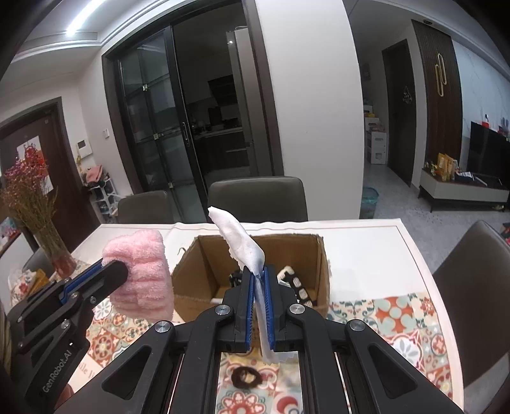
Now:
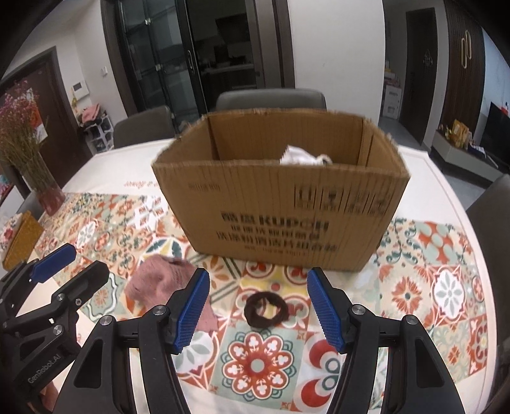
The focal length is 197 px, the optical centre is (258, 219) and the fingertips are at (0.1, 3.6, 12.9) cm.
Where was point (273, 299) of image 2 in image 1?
[251, 371]
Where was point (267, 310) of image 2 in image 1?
[248, 377]
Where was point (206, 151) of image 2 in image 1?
[200, 269]
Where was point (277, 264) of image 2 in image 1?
[255, 346]
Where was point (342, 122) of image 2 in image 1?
[301, 241]
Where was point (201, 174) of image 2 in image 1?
[195, 305]
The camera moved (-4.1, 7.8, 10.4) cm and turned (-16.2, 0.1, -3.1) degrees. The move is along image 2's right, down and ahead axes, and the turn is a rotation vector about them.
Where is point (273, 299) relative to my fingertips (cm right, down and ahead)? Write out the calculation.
Same point in image 1: (251, 371)
Lens distortion: too large to triangulate
Depth: about 21.2 cm
Right of the camera: about 1.8 cm
Down from the camera: about 9.1 cm
Offset = (right, down, depth) - fingertips = (1.8, 9.1, 21.2) - (0.1, 3.6, 12.9) = (1.7, 5.5, 8.3) cm
Between the fingers? no
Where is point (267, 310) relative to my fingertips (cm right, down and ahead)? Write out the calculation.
Same point in image 1: (248, 377)
Lens distortion: too large to triangulate
Depth: about 21.4 cm
Right of the camera: about 1.1 cm
Down from the camera: about 10.8 cm
Offset = (right, down, depth) - fingertips = (1.1, 10.8, 21.4) - (0.1, 3.6, 12.9) = (1.0, 7.2, 8.5) cm
Between the fingers? no
